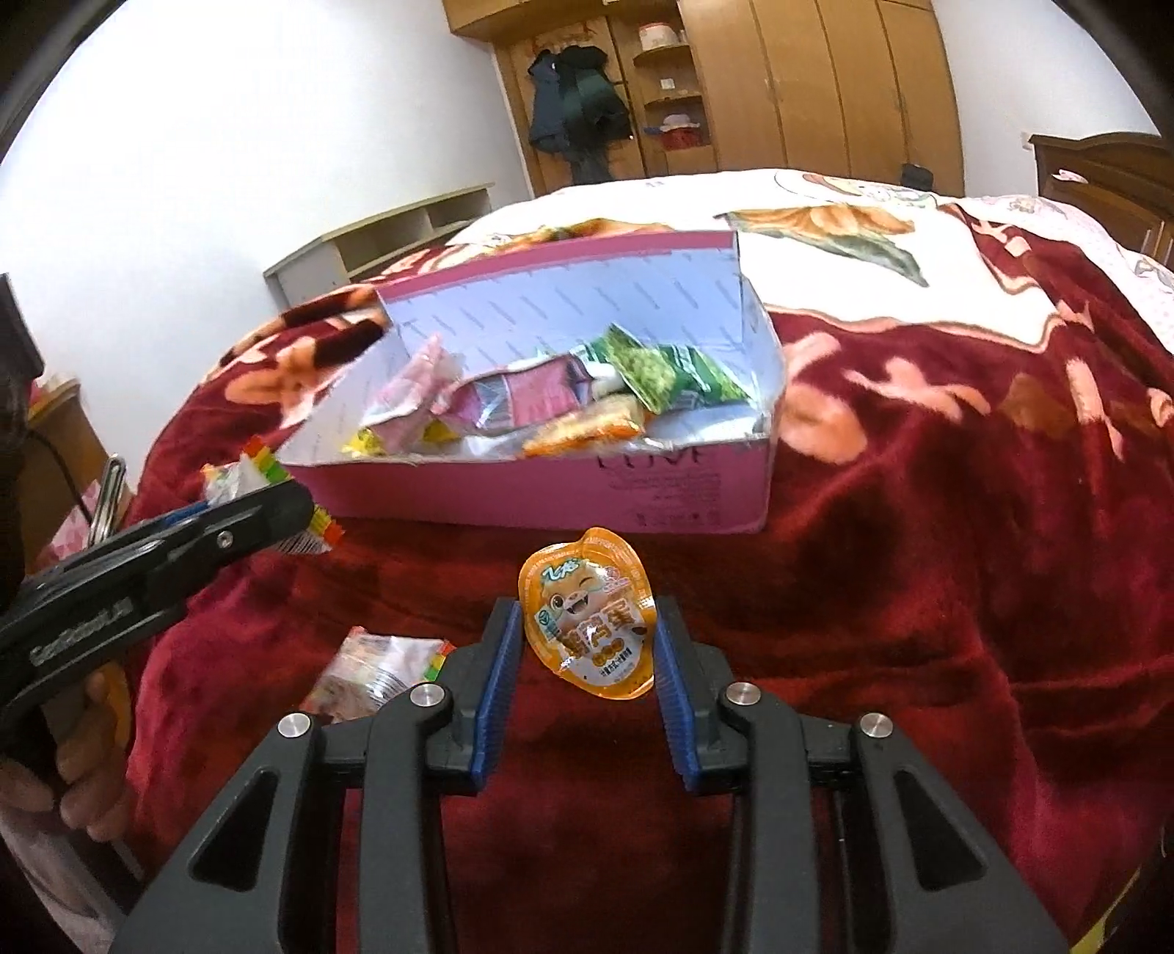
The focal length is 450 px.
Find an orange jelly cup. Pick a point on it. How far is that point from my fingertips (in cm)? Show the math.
Where the fingertips would meet: pixel (593, 617), depth: about 12.9 cm
Orange jelly cup: pixel (590, 623), depth: about 11.1 cm
Forward = object depth - fingertip depth = 11.1 - 12.9 = -1.8 cm
Right of the fingertips: about -0.1 cm
Down from the fingertips: about -0.4 cm
Distance = sqrt(forward^2 + right^2 + down^2) = sqrt((-1.8)^2 + (-0.1)^2 + (-0.4)^2) = 1.8 cm
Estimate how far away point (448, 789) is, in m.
0.06
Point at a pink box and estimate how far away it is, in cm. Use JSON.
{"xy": [601, 498], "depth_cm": 18.0}
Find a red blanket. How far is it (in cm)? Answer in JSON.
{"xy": [917, 588], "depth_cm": 13.2}
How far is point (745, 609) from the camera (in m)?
0.16
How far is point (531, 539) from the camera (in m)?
0.20
